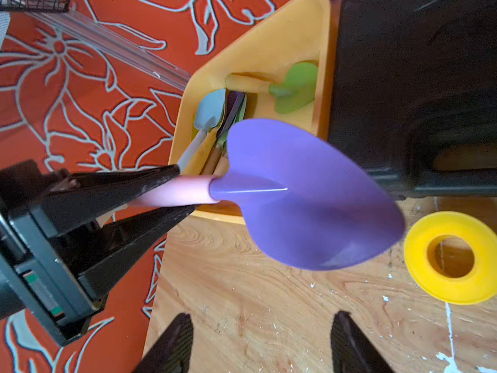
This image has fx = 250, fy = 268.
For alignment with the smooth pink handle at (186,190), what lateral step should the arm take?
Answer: Left: 5.3 centimeters
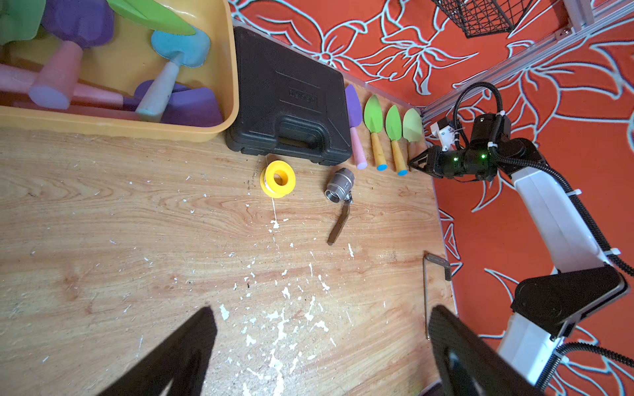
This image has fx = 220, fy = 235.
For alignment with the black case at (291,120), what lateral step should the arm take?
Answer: Left: 4.9 centimeters
